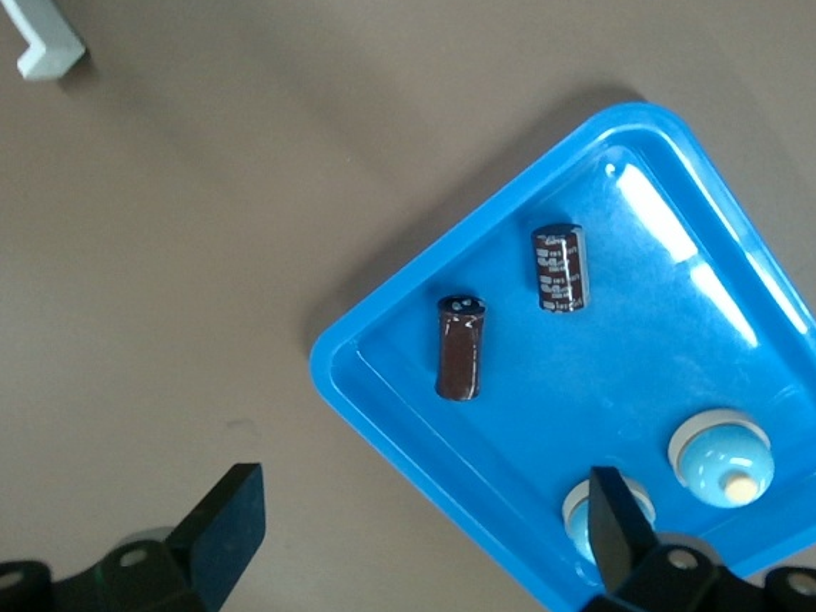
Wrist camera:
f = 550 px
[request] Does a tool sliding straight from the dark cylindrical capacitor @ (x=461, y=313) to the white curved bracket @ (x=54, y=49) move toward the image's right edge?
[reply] No
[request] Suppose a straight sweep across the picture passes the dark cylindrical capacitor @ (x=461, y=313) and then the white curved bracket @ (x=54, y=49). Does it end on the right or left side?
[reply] Left
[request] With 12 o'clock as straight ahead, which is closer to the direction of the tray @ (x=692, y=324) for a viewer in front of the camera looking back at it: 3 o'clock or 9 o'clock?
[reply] 9 o'clock
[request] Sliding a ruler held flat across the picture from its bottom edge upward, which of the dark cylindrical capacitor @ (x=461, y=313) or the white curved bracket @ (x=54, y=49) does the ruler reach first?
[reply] The dark cylindrical capacitor
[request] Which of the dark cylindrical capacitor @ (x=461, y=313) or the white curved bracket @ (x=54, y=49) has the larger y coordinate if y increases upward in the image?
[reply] The white curved bracket
